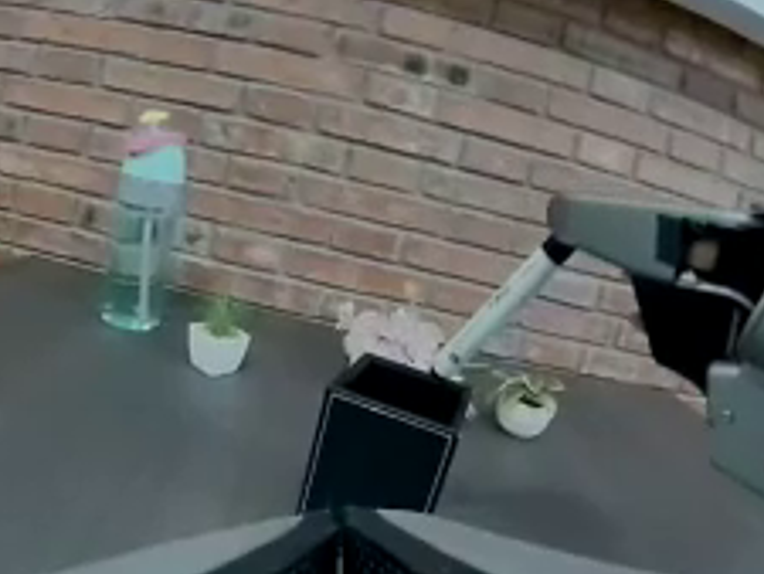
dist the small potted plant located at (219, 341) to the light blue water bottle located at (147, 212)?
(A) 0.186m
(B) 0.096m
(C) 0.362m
(A) 0.186m
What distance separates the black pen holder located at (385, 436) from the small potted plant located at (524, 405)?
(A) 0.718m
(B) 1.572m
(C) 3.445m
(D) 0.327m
(D) 0.327m
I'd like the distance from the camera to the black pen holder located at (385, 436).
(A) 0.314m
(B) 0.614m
(A) 0.314m
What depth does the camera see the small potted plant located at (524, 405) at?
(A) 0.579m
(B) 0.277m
(A) 0.579m
